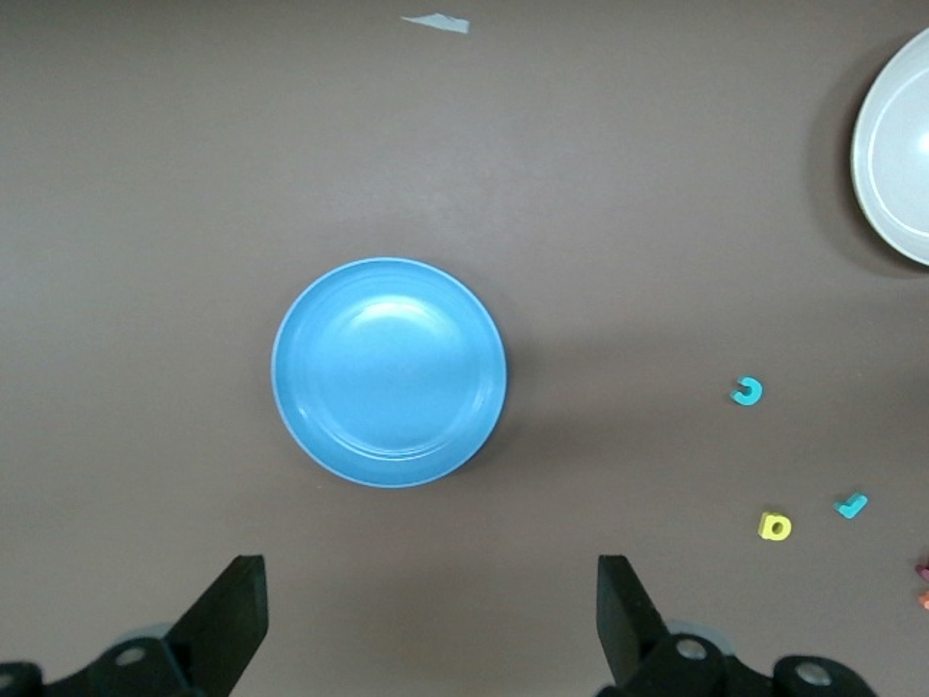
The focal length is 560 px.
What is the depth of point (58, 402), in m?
0.507
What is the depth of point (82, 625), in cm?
54.1
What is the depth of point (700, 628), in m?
0.535
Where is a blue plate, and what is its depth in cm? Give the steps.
Location: (388, 362)
Edges: (272, 373), (505, 373)
Apparent size = 505 − 272 = 233 px
Actual size ≈ 19.8 cm
Distance from the camera = focal length × actual size ÷ apparent size = 560 × 19.8 ÷ 233 = 47.6 cm
